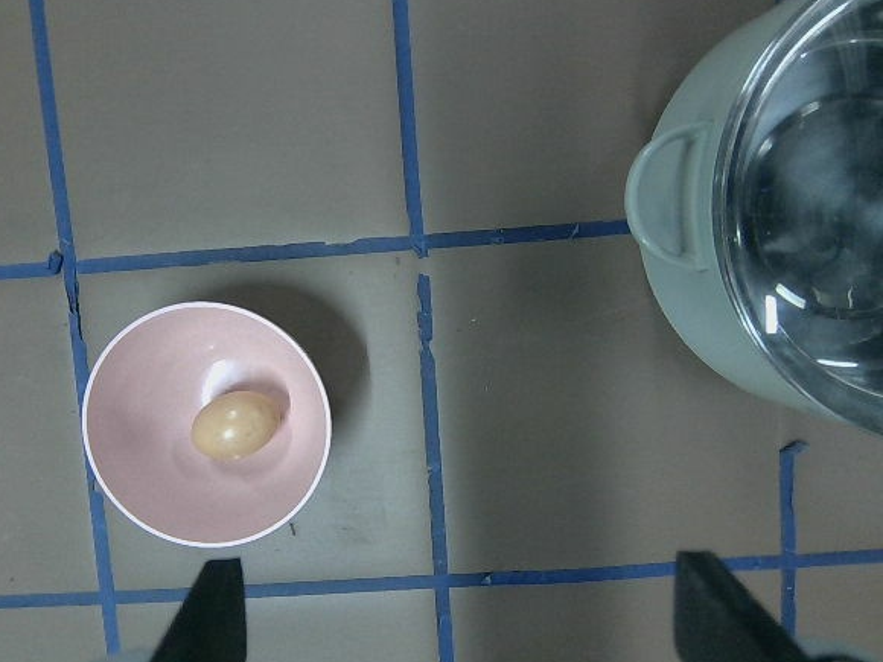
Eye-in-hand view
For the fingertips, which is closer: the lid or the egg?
The egg
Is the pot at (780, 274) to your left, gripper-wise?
No
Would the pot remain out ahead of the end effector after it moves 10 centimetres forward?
Yes
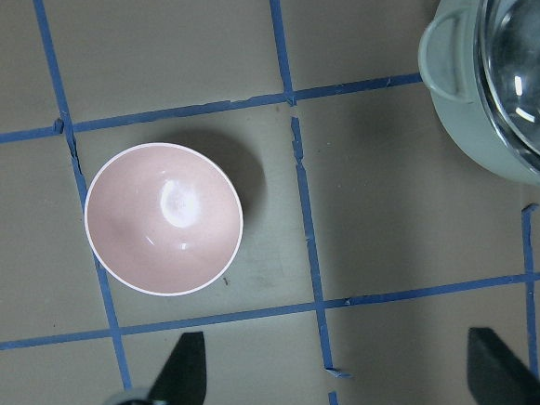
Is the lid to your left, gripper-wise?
No
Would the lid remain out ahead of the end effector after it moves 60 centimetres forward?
No
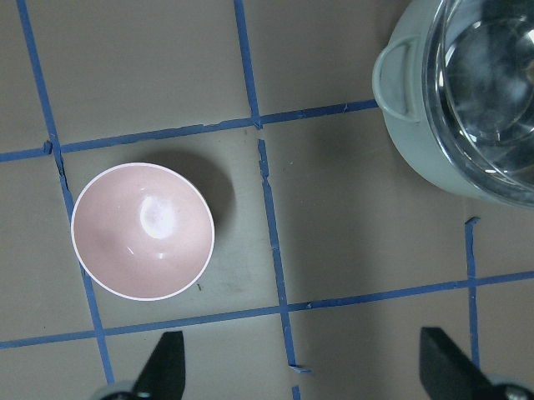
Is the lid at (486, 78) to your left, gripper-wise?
No
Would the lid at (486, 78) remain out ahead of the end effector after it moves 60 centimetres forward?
No
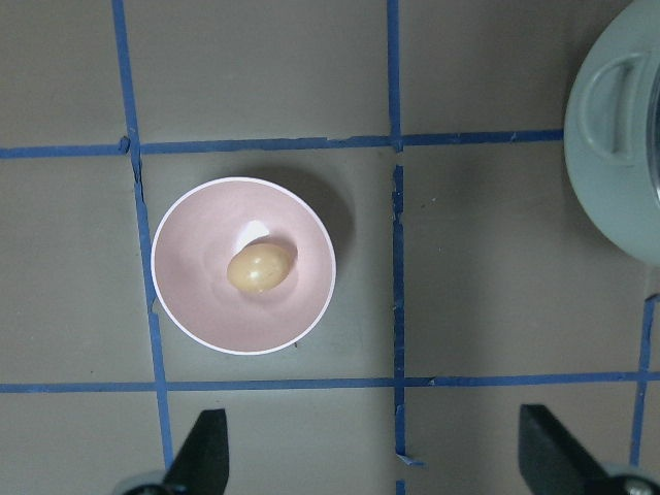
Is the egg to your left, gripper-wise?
Yes
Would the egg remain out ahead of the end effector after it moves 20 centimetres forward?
Yes
